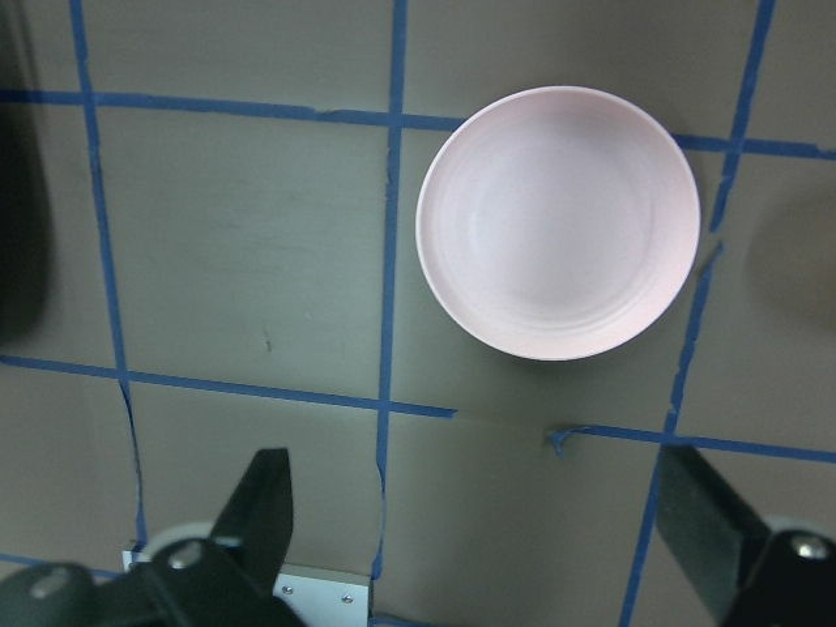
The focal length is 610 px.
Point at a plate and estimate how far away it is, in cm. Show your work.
Location: (558, 216)
Endpoints: (417, 223), (699, 223)
Span in the image = 699 - 417 = 282 px
Physical span ~ 19.5 cm
Depth = focal length * physical span / span in the image = 610 * 19.5 / 282 = 42.2 cm
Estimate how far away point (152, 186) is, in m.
0.484
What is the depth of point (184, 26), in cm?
44.0
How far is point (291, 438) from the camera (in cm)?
54.9
